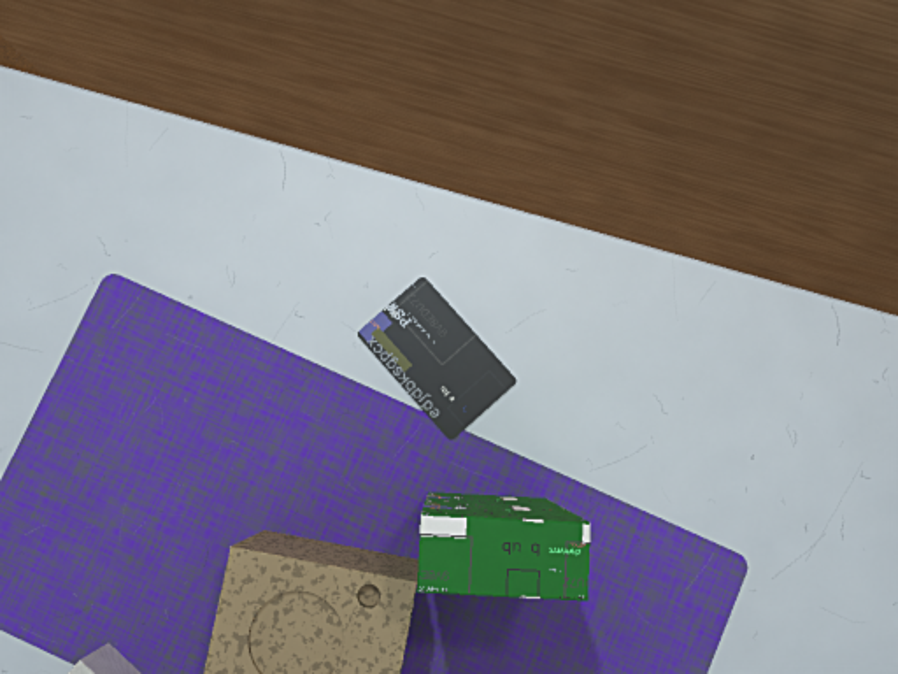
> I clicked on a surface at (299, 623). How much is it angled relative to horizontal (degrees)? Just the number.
0
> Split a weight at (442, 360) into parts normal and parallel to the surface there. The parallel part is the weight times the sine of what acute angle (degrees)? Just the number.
0
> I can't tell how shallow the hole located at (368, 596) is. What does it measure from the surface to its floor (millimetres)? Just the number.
7
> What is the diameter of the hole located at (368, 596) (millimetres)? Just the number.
12
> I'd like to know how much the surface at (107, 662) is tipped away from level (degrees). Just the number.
90
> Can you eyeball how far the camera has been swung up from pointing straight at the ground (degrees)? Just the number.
7
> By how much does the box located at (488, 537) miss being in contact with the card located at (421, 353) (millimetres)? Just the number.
31
